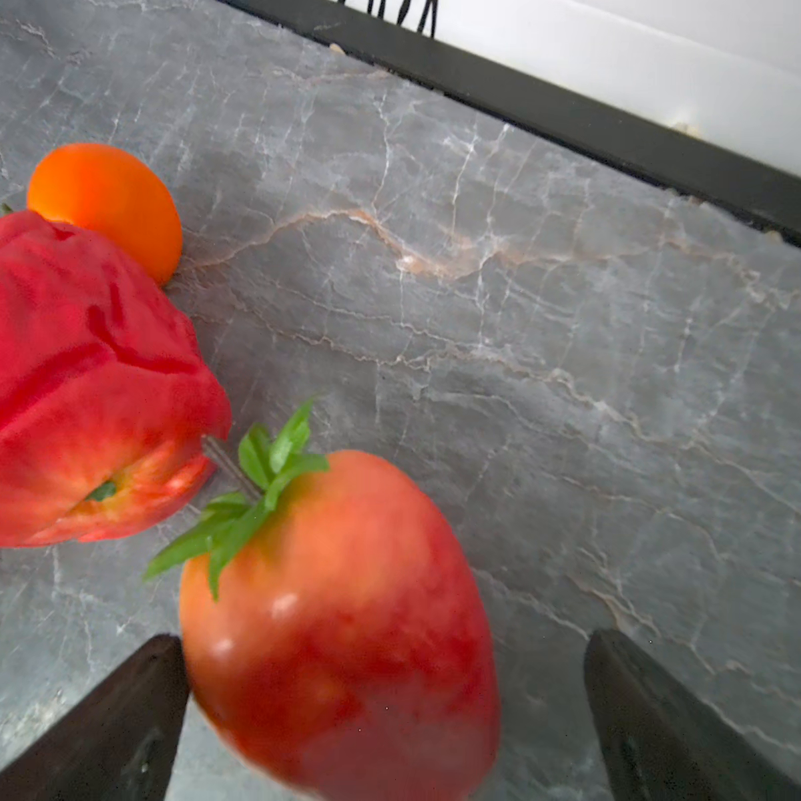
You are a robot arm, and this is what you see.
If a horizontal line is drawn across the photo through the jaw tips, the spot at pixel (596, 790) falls below it.
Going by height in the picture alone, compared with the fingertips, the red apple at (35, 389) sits higher.
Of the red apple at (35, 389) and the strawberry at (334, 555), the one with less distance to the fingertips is the strawberry.
